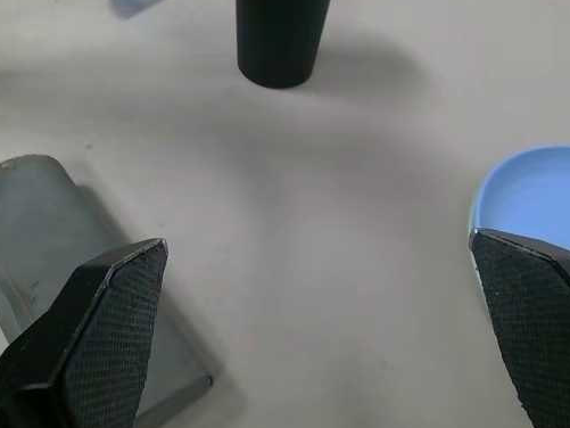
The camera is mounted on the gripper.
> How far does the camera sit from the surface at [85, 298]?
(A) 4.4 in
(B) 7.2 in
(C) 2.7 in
(C)
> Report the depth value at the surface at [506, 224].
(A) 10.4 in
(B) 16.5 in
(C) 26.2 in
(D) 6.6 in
(A)
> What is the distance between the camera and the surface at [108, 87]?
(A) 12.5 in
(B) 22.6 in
(A)
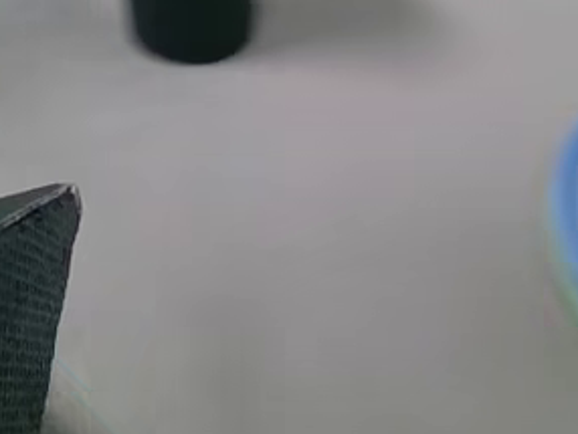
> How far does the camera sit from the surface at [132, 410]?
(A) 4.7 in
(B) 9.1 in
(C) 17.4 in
(B)
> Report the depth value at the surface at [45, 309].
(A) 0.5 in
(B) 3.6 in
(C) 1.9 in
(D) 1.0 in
(B)
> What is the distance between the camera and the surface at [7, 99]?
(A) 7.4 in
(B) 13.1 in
(B)
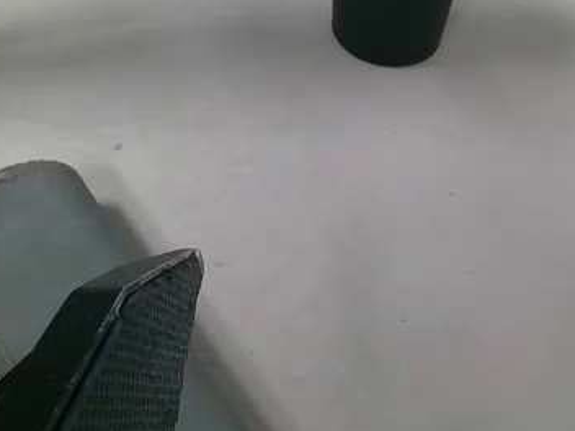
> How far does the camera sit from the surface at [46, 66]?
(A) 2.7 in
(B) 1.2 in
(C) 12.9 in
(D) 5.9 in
(C)
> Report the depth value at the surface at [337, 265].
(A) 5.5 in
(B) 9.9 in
(B)
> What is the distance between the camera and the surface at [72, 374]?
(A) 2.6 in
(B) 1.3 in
(A)
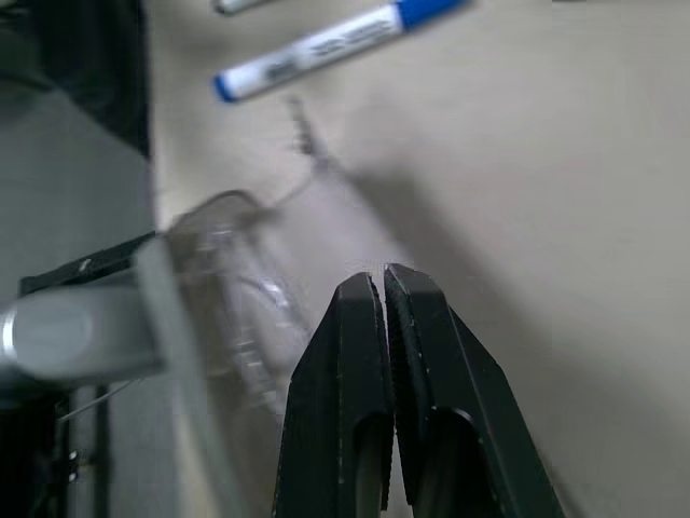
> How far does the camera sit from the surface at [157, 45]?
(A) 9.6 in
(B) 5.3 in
(A)
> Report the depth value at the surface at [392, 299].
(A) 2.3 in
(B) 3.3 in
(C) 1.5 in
(B)
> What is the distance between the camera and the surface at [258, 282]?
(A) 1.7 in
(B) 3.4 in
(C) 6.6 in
(C)
